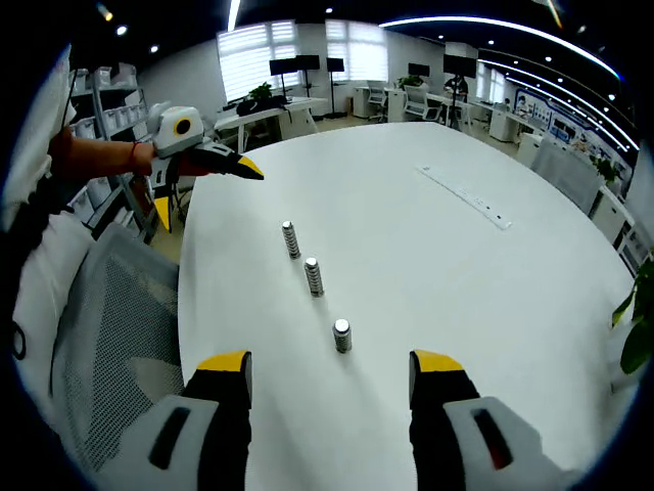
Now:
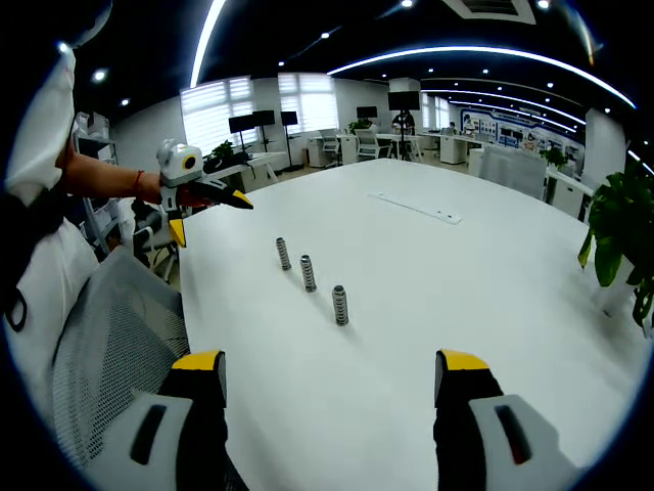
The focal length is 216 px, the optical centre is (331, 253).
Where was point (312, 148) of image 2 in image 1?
[357, 98]
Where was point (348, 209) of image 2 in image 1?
[384, 181]
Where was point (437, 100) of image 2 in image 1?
[494, 73]
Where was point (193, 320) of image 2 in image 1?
[187, 306]
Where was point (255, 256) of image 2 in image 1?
[264, 231]
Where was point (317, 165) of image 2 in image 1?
[360, 115]
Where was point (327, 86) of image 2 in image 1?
[379, 37]
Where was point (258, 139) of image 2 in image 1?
[300, 83]
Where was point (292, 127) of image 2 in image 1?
[338, 74]
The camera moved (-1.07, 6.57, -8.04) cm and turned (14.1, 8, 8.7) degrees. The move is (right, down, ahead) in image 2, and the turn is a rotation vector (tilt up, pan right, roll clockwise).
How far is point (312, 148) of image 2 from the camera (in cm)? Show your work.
Match in image 1: (357, 98)
Lens distortion: too large to triangulate
Depth ≈ 454.3 cm
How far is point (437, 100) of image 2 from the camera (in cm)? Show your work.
Match in image 1: (494, 73)
Lens distortion: too large to triangulate
Depth ≈ 543.0 cm
